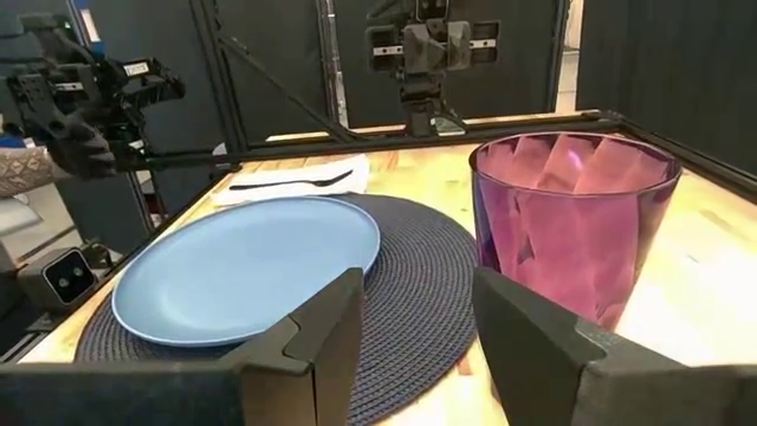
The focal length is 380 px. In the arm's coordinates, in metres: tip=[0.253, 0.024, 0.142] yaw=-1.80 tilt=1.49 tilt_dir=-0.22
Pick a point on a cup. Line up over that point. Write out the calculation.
Cup: at (571, 228)
Where the gripper would land: below the picture
Offset right in the picture: about 0.069 m
Offset up in the picture: about 0.051 m
Picture right, in the arm's axes = (cos(yaw), sin(yaw)) = (cos(-1.80), sin(-1.80)) = (-0.227, -0.974)
Picture up, in the arm's axes = (-sin(yaw), cos(yaw)) = (0.974, -0.227)
Move = offset right * picture right + offset up * picture up = 0.069 * (-0.227, -0.974) + 0.051 * (0.974, -0.227) = (0.034, -0.079) m
Target = tip + move = (0.253, 0.024) + (0.034, -0.079) = (0.287, -0.055) m
Distance to move = sqrt(0.034^2 + (-0.079)^2) = 0.086 m
Lined up already (within 0.02 m)? 0.086 >= 0.02, so no
